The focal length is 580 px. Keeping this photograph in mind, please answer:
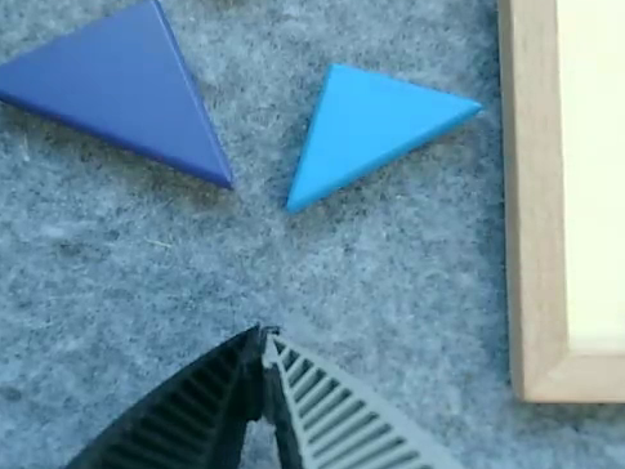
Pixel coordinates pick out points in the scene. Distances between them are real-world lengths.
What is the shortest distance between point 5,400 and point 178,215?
59mm

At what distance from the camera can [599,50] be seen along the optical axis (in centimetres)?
13.4

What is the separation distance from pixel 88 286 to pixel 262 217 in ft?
0.145

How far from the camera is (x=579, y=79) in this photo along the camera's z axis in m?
0.134

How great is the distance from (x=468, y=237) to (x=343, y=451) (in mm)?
64

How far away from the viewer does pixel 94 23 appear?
0.432ft

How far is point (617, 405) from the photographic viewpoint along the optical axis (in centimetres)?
12.8

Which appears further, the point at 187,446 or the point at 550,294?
the point at 550,294

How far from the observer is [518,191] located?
0.127m

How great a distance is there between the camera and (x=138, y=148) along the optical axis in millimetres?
129

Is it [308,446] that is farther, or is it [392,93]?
[392,93]

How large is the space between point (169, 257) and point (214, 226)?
0.042ft

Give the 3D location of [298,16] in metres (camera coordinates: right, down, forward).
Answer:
(-0.003, -0.052, 0.140)

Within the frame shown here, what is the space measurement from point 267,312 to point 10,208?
0.066 meters

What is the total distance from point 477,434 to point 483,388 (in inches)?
0.40

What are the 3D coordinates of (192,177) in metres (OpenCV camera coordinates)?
(-0.028, -0.014, 0.137)

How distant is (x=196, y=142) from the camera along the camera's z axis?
128 mm

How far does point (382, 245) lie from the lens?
0.438 feet

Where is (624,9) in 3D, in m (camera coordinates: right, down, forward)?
(0.069, -0.050, 0.135)

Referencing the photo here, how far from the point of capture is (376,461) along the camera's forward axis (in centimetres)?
8.5
